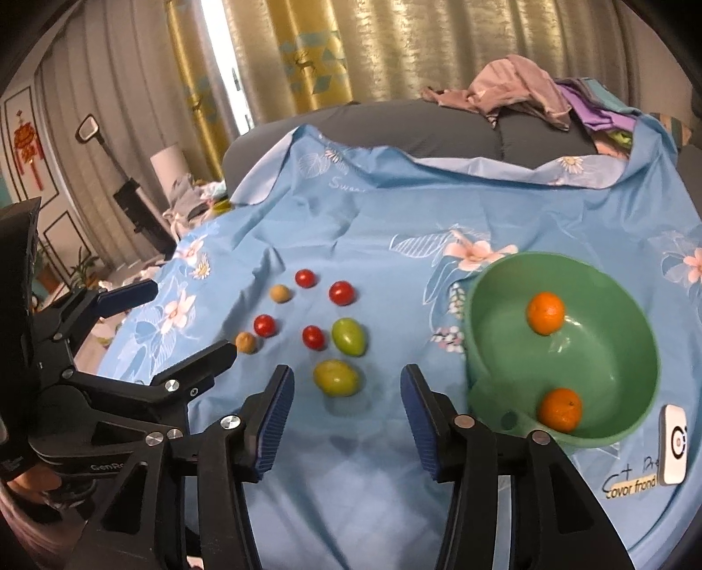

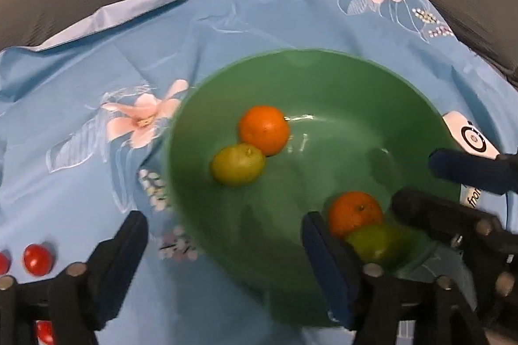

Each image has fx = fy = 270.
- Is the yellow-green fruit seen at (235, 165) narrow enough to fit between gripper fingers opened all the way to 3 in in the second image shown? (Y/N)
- Y
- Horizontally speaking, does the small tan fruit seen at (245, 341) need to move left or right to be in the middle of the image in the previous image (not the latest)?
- right
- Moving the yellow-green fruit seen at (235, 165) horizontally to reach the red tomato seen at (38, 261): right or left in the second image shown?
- left
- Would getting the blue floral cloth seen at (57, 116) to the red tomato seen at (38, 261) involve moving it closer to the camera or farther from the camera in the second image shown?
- closer
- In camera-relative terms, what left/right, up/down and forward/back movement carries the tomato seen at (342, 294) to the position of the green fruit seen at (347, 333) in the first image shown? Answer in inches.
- 0.3 in to the right, 1.6 in down, 2.2 in back
